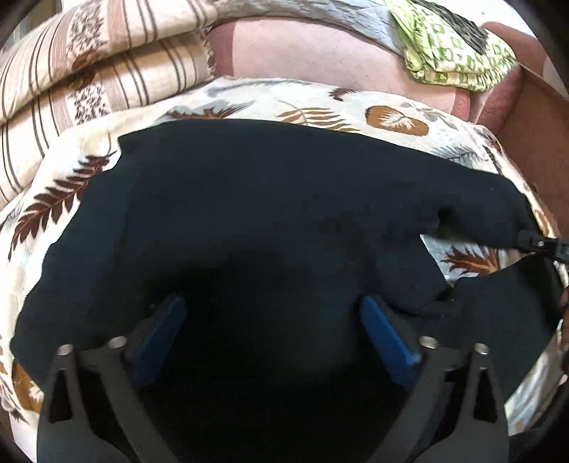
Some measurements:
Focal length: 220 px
am i right that the spot at x=357, y=185 is further from camera than the spot at x=261, y=87
Answer:
No
How far is the spot at x=277, y=62 from me, looking through this camera? In cm, please. Round it. Leave out the unit.
Answer:
41
Find the real distance, not the image one, between the spot at x=391, y=363 and the spot at x=357, y=185. In cm, please. Round it. Leave out the unit.
Answer:
11
Judge whether the spot at x=331, y=239 lies more than 20cm away from the camera.
Answer:
No
I'm checking: the spot at x=217, y=125 further than 9cm from the camera?
Answer:
Yes
How much farther from the viewer is the spot at x=335, y=206 than the spot at x=391, y=363? In cm, please. Round it. Leave out the unit.
Answer:
7
